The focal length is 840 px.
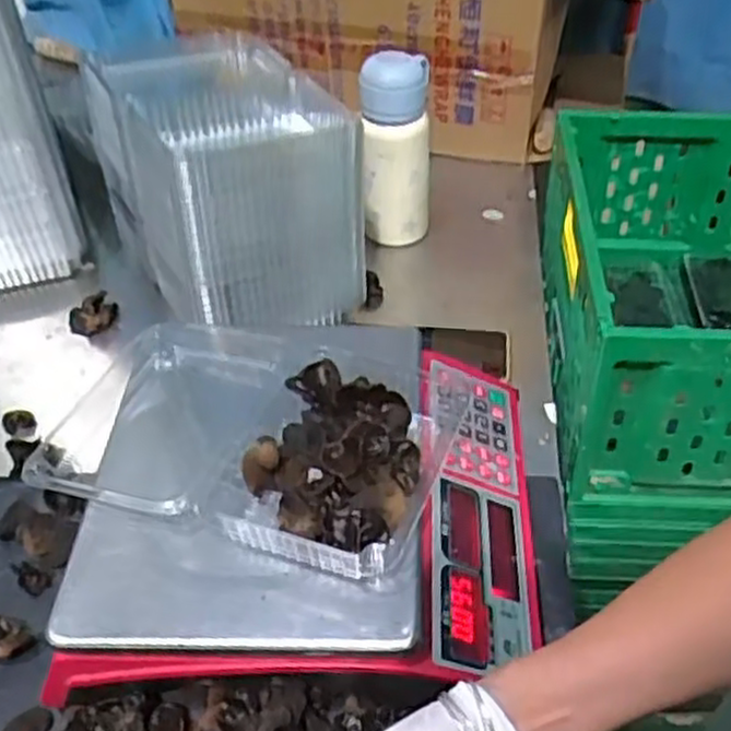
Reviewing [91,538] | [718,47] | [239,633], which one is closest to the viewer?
[239,633]

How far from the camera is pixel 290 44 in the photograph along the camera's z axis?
112.3 centimetres

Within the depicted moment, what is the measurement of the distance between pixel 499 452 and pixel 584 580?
220 millimetres

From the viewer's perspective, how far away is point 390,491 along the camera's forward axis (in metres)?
0.531

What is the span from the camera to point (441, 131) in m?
1.101

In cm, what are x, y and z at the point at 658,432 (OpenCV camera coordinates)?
(24.1, 5.5, 67.3)

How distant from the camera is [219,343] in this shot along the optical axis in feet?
2.183

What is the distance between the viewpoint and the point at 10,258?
921 mm

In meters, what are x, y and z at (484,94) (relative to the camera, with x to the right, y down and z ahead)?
(0.148, -0.325, 1.070)

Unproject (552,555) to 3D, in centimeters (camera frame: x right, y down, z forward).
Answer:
(14.6, 14.8, 63.0)

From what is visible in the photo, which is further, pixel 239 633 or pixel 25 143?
pixel 25 143

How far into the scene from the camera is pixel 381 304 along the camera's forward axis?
0.914 m

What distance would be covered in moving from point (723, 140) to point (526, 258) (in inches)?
9.55

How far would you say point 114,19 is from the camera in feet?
4.218

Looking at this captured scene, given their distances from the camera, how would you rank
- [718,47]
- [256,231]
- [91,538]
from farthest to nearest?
[718,47] > [256,231] > [91,538]

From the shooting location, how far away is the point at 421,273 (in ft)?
3.146

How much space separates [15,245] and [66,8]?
0.684 meters

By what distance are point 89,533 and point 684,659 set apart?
37.1 centimetres

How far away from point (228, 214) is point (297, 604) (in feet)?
1.177

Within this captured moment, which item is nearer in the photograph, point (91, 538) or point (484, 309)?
point (91, 538)

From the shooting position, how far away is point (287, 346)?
2.067 feet

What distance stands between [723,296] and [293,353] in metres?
0.569

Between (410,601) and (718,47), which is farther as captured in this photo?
(718,47)
